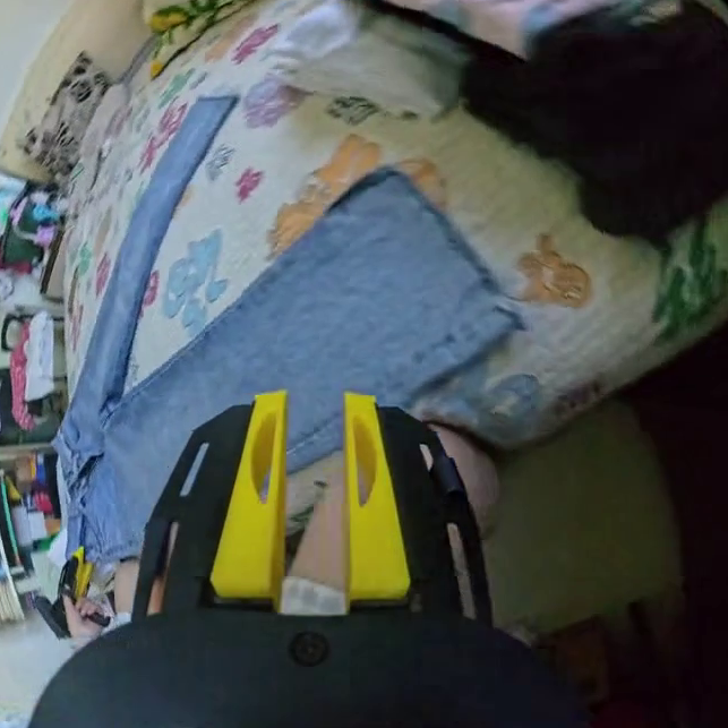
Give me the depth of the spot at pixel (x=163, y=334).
Estimated at 443 mm.

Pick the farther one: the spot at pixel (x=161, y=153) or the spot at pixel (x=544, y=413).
It's the spot at pixel (x=161, y=153).

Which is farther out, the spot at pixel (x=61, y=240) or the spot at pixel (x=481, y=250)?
I'd go with the spot at pixel (x=61, y=240).

